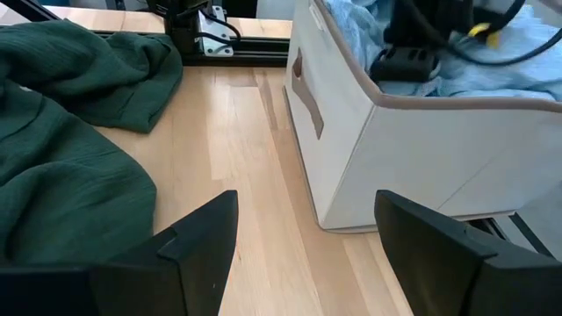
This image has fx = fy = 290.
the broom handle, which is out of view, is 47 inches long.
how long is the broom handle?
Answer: the broom handle is 47 inches long.
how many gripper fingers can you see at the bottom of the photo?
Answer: two fingers
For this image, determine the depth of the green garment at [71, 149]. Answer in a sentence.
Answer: The depth at the green garment at [71, 149] is 31.8 cm.
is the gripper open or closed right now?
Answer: it's open
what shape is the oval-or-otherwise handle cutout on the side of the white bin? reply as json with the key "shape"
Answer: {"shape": "elongated slot"}
